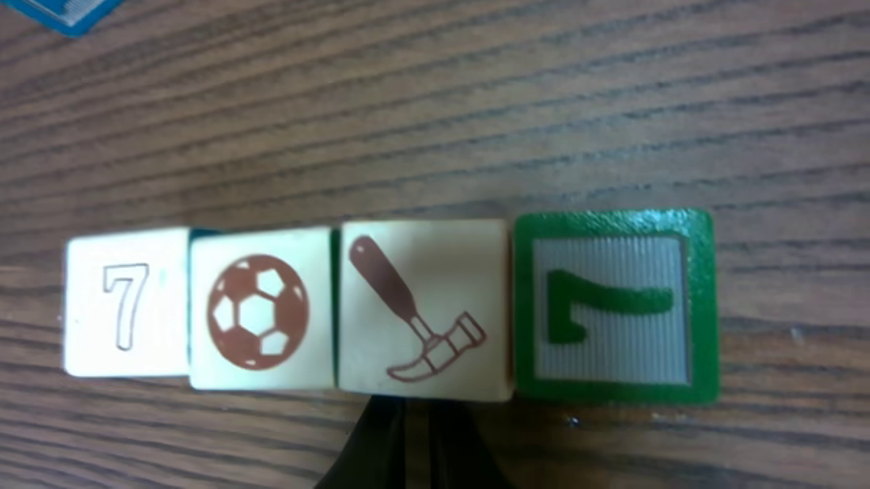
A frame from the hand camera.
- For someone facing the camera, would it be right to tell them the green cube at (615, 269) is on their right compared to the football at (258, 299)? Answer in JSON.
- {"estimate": "no"}
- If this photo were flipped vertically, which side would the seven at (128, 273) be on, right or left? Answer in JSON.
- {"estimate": "left"}
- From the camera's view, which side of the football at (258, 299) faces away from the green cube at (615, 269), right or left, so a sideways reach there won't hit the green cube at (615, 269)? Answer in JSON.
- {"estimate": "left"}
